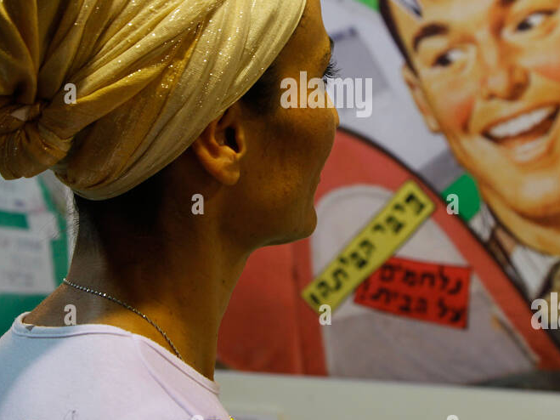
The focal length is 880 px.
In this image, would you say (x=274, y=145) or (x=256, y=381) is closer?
(x=274, y=145)

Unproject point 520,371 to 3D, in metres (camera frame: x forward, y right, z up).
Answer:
(2.10, 0.57, -0.38)

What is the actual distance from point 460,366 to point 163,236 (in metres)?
1.27

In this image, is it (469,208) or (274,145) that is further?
(469,208)

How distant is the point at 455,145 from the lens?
2.13 metres

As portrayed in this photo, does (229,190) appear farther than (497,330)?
No

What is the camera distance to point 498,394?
6.94ft

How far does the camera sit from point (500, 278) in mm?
2108

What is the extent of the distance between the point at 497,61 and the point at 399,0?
0.29 meters

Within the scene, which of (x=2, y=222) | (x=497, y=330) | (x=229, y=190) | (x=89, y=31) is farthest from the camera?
(x=2, y=222)

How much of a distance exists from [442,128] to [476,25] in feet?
0.87

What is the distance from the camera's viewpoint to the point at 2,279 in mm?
2596

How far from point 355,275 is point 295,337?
9.3 inches

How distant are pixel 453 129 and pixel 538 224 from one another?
304 mm

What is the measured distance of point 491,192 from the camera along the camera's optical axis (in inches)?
83.1

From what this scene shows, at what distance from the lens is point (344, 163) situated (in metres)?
2.26

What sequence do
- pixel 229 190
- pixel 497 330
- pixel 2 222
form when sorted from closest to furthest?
pixel 229 190 < pixel 497 330 < pixel 2 222

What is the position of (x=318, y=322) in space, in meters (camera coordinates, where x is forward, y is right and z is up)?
(2.30, 0.10, -0.29)

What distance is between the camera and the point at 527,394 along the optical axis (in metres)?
2.09

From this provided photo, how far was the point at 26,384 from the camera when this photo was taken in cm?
100

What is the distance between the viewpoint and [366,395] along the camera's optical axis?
225 cm

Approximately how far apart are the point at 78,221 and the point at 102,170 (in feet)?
0.52

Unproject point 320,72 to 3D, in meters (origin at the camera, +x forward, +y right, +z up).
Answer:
(1.15, 0.05, 0.18)
